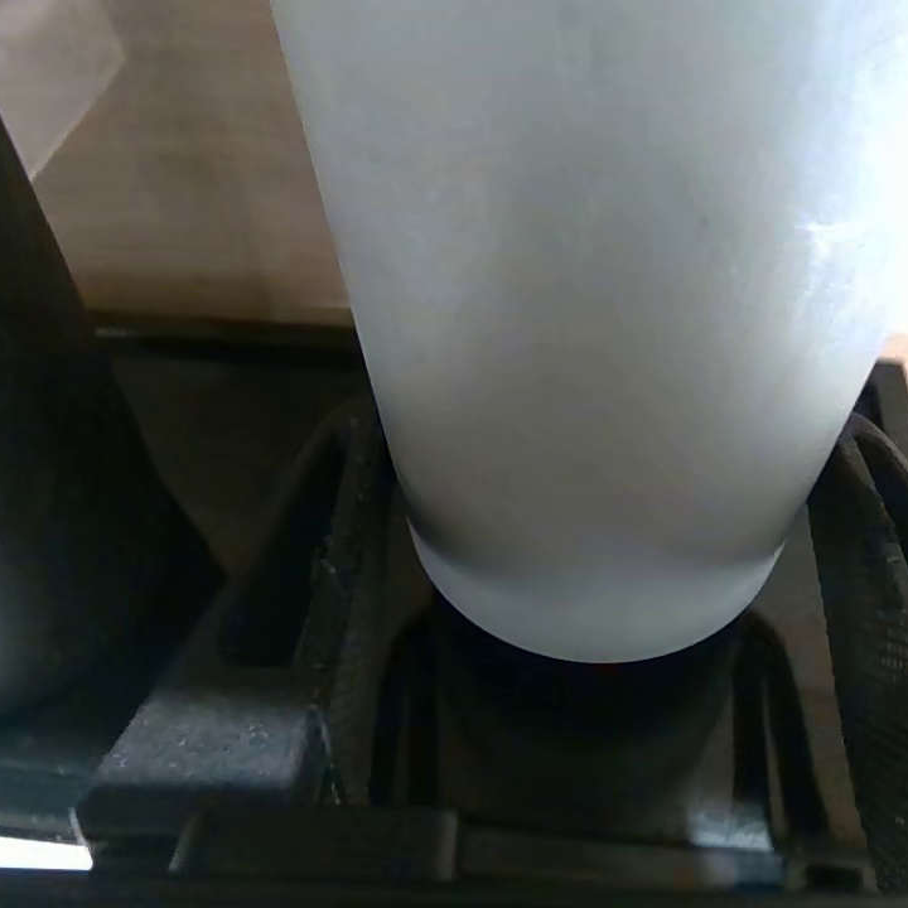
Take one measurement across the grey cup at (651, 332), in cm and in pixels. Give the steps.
Actual size ≈ 4.0 cm
Endpoints: (357, 332), (885, 332)
Size in the image = 885 - 357 = 528 px
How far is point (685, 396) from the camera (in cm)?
5.7
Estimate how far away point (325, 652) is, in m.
0.06
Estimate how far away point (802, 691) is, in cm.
13.3
